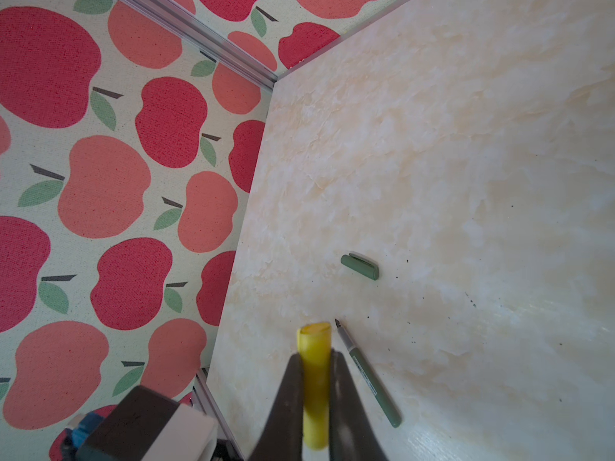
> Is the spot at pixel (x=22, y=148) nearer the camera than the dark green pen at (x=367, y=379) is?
No.
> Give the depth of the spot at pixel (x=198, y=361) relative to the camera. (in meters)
The depth is 0.676 meters.
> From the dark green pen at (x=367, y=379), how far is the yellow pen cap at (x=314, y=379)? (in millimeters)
My estimate is 240 millimeters.
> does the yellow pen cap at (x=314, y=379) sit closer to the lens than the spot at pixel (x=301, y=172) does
Yes.
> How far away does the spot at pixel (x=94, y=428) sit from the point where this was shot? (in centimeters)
The spot at pixel (x=94, y=428) sits about 12.6 centimeters away.
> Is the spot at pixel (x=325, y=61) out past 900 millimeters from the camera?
No.
